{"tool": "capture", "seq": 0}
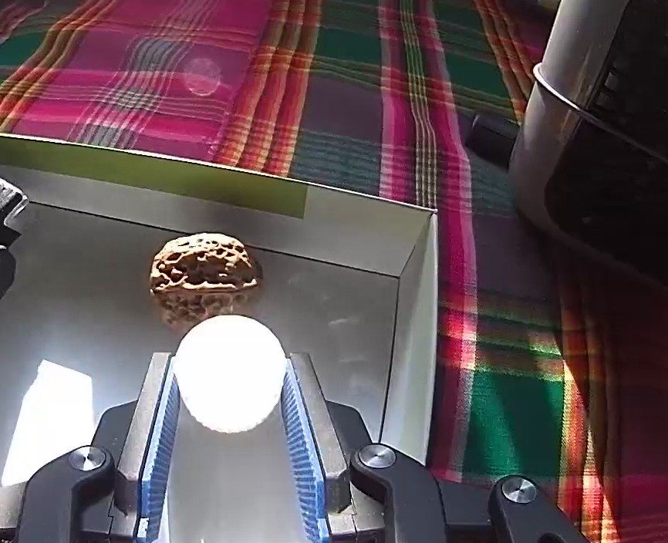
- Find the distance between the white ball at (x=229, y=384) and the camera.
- Looks like 11.2 cm.
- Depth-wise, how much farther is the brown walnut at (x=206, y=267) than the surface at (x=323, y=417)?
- My estimate is 3.0 cm.
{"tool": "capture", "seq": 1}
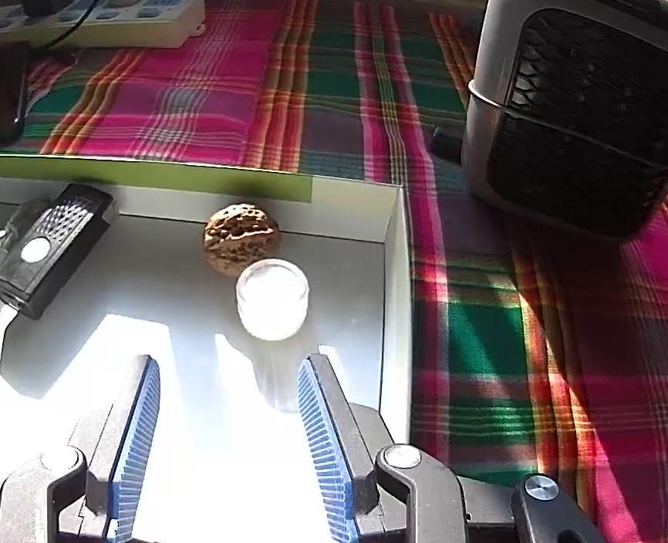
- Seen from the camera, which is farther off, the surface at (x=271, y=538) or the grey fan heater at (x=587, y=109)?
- The grey fan heater at (x=587, y=109), by depth.
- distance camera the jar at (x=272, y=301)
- Somewhere near 17.6 cm.
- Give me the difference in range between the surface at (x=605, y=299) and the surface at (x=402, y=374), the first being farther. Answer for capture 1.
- 7.0 cm behind.
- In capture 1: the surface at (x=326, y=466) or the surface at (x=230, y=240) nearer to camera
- That would be the surface at (x=326, y=466).
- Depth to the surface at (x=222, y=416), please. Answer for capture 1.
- It's 16.1 cm away.
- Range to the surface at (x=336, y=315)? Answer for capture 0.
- Somewhere near 14.9 cm.
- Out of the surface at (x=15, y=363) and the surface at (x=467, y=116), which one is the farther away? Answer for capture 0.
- That would be the surface at (x=467, y=116).
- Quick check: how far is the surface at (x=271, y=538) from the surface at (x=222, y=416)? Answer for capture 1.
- About 4.8 cm.
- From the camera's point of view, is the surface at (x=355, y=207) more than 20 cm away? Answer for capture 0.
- no
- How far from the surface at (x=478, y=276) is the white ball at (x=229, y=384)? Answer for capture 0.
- approx 10.1 cm
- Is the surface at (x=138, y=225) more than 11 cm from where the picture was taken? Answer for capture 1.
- yes
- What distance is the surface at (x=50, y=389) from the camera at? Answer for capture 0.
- Estimated at 11.9 cm.
